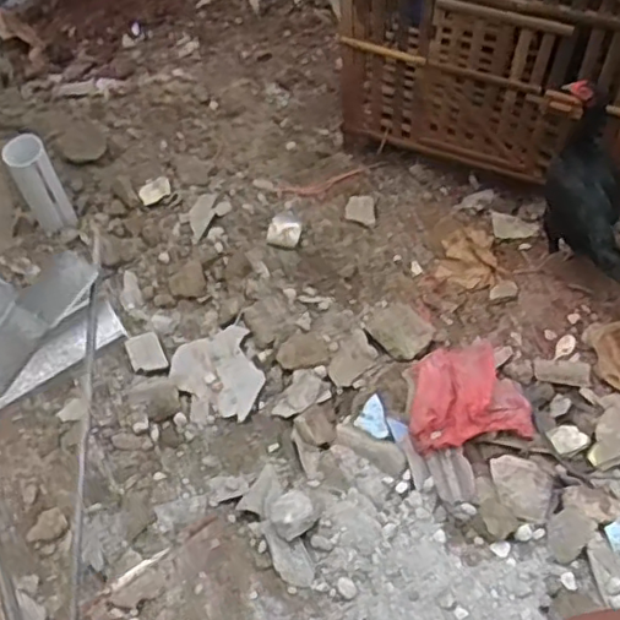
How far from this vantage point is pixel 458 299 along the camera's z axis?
177.7 cm

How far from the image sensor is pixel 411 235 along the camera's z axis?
6.119 feet

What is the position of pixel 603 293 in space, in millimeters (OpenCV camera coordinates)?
(680, -38, 1696)

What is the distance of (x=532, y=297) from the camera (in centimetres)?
175.3

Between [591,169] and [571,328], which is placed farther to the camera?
[571,328]

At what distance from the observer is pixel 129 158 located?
2032mm

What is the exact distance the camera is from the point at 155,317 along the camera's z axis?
5.854 ft

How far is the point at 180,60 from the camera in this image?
2.340 m

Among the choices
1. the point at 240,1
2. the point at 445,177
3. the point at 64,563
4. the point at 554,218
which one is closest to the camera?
the point at 64,563

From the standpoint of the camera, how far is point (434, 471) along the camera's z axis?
4.949 feet

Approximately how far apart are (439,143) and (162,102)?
33.37 inches

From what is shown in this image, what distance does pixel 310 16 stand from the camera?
2.393 m

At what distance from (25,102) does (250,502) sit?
54.82 inches

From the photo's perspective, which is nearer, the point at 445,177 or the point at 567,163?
the point at 567,163

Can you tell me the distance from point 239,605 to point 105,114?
143.6 cm

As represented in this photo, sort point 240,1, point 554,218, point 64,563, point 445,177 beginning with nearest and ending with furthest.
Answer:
point 64,563 < point 554,218 < point 445,177 < point 240,1

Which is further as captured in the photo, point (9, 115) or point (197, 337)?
point (9, 115)

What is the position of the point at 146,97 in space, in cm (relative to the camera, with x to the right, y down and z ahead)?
(-48.4, -63.0, 220.7)

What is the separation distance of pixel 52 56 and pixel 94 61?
143 mm

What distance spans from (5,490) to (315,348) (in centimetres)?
71.1

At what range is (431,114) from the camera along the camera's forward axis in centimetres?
179.5

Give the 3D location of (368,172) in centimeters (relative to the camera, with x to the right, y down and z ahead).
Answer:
(15.9, -37.6, 201.4)

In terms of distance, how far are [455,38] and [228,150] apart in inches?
30.29
